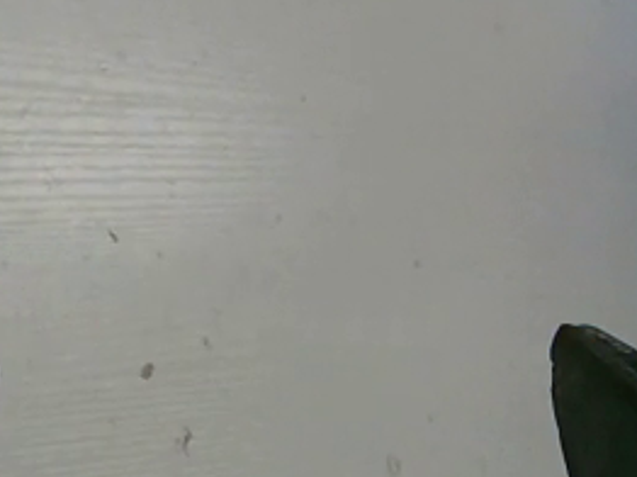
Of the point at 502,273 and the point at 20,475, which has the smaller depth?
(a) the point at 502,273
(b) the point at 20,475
b
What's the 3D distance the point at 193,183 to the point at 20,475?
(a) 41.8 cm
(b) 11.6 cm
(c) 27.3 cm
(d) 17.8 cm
b
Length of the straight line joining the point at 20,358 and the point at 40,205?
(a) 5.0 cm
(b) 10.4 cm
a
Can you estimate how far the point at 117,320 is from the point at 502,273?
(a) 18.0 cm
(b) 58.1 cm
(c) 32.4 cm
a
